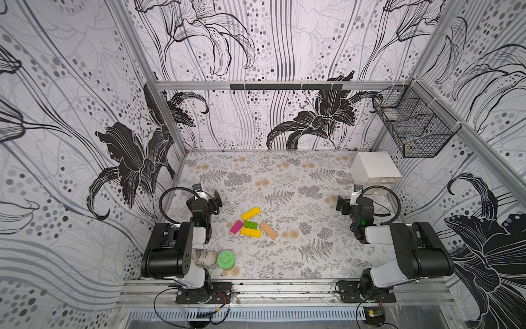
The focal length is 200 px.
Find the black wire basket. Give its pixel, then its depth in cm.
(416, 121), 90.8 cm
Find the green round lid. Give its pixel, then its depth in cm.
(226, 259), 79.1 cm
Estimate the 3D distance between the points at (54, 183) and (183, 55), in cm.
64.2
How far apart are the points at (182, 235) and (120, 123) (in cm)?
53.8
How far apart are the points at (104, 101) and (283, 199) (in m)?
0.810
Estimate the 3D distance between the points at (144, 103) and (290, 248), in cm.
90.4
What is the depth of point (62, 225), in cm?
54.4
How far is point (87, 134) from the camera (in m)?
0.608
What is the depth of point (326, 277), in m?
0.789
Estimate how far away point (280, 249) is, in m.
0.857
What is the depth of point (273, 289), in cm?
76.8
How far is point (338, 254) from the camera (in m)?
0.844
